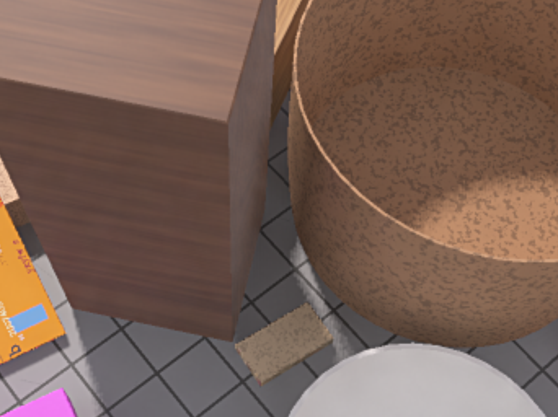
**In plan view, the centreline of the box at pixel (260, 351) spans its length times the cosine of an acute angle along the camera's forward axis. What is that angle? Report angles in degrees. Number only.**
52

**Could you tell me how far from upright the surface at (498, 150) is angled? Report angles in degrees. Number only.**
90

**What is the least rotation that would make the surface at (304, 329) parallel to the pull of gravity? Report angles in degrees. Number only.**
90

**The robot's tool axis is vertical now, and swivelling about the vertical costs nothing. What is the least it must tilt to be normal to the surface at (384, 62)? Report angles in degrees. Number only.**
84

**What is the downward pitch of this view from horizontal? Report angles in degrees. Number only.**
61

